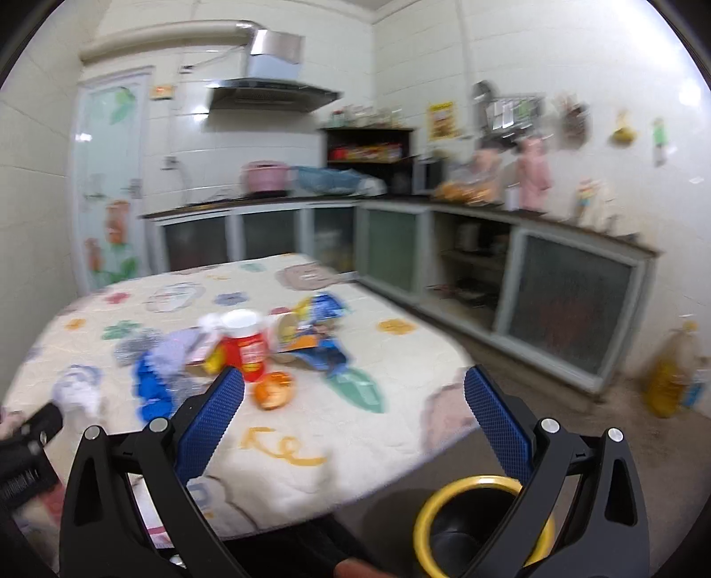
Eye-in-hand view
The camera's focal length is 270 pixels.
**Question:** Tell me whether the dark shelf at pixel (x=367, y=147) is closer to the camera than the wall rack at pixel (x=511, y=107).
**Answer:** No.

